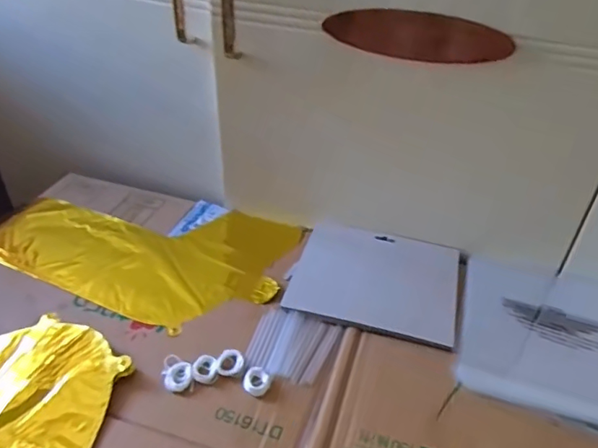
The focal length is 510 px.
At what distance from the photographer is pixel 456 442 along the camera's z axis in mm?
467

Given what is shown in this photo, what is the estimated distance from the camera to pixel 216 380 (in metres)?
0.51

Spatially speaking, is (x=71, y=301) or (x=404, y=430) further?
(x=71, y=301)

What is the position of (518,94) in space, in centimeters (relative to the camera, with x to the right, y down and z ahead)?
(28.5, -16.9, 64.7)

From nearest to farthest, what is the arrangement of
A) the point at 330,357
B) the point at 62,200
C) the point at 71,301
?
the point at 330,357
the point at 71,301
the point at 62,200

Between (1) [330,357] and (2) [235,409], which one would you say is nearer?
(2) [235,409]

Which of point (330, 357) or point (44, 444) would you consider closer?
point (44, 444)

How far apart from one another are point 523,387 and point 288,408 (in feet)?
0.80

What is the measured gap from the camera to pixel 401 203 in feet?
2.35

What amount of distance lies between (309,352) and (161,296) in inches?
7.30

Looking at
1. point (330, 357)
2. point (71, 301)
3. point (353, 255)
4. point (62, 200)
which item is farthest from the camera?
point (62, 200)

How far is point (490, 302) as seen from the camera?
60.2 cm

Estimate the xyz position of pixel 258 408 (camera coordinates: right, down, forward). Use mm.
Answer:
(-38, 174, 488)

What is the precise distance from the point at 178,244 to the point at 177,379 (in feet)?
0.69

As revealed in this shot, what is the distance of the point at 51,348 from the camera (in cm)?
51.9

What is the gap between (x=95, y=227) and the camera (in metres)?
0.69

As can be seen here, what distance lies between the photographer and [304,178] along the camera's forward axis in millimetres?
707

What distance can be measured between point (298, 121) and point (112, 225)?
284 mm

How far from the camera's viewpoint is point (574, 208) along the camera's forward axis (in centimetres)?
64.2

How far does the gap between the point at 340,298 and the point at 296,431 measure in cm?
17.8

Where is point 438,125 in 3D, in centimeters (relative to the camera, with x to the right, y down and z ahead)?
(19.0, -13.5, 68.3)

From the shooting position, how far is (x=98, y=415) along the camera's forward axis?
47.6 cm

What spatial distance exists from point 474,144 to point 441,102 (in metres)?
0.07
